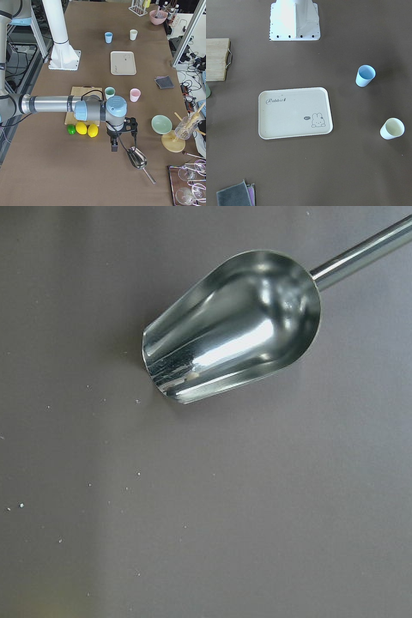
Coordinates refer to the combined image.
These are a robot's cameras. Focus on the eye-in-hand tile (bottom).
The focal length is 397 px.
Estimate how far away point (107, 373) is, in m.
0.342
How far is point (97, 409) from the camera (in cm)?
34.1
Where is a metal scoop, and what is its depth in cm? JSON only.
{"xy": [238, 323], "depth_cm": 32.5}
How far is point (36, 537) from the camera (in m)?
0.337
